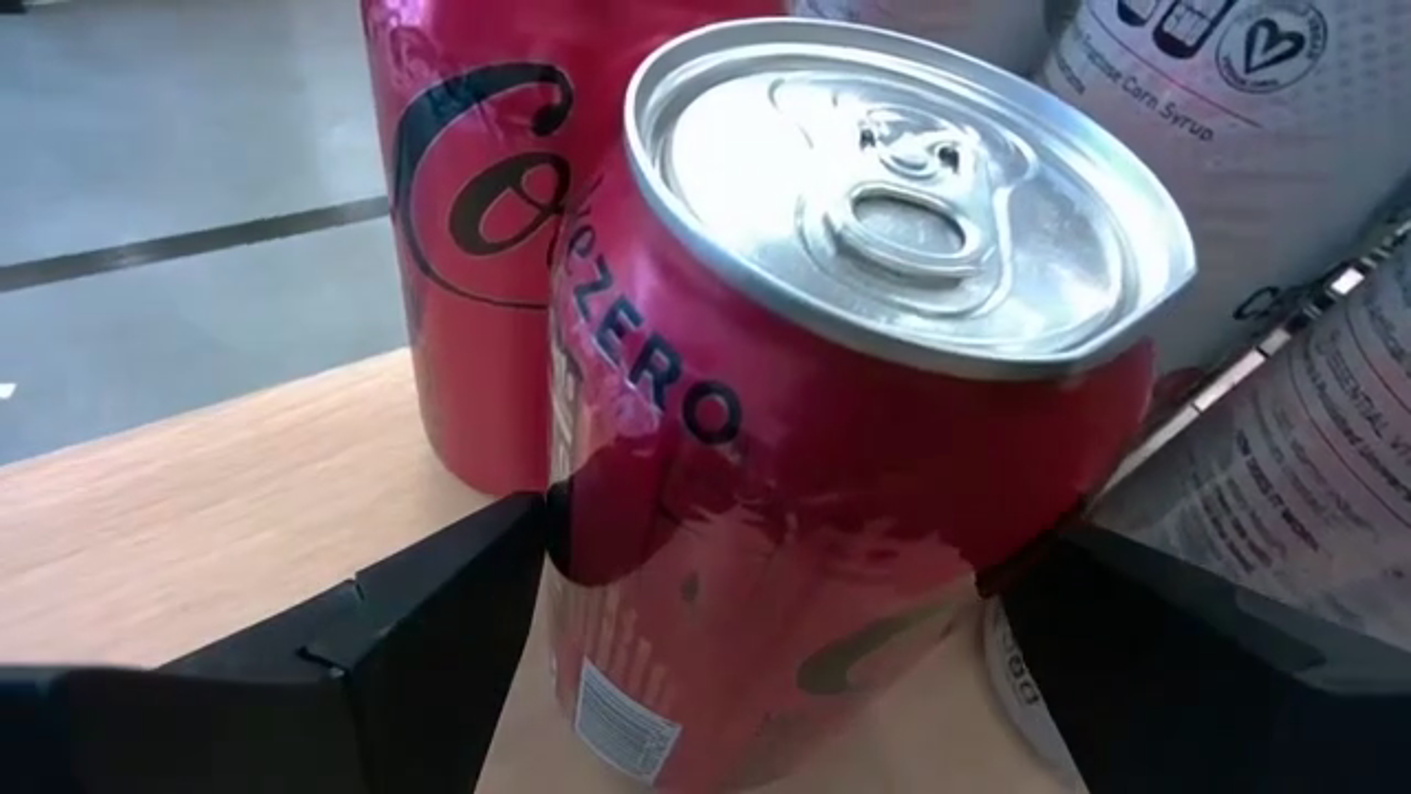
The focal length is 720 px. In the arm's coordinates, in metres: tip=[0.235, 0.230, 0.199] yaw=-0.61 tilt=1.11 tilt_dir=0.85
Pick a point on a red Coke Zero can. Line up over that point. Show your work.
Red Coke Zero can: at (838, 462)
Where the gripper would land: (776, 528)
Gap right in the picture ≈ -0.007 m, ignoring height (the point only appears right of the landing spot because of the viewpoint)
Gap up in the picture ≈ -0.021 m, ignoring height (the point only appears above the landing spot because of the viewpoint)
Picture right, in the arm's axes = (cos(yaw), sin(yaw)) = (cos(-0.61), sin(-0.61)) = (0.820, -0.573)
Picture up, in the arm's axes = (-sin(yaw), cos(yaw)) = (0.573, 0.820)
Move = gap right · picture right + gap up · picture up = -0.007 · (0.820, -0.573) + (-0.021) · (0.573, 0.820) = (-0.018, -0.013) m
Target = tip + move = (0.235, 0.230) + (-0.018, -0.013) = (0.217, 0.217) m
Length of the move = √((-0.018)² + (-0.013)²) = 0.022 m
Lined up before the move (within 0.02 m)? 0.022 ≥ 0.02, so no
